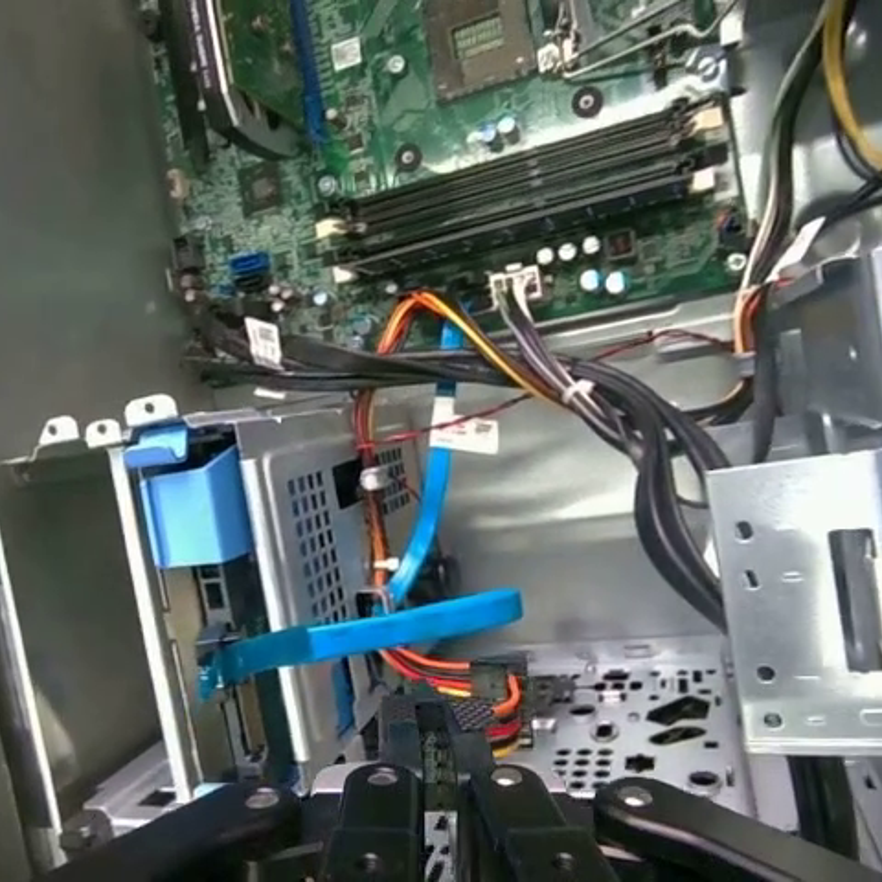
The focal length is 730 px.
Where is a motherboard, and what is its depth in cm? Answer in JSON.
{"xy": [372, 151], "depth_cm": 31.6}
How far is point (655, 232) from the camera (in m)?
0.278
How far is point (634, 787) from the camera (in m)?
0.110
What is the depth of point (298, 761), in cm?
20.7
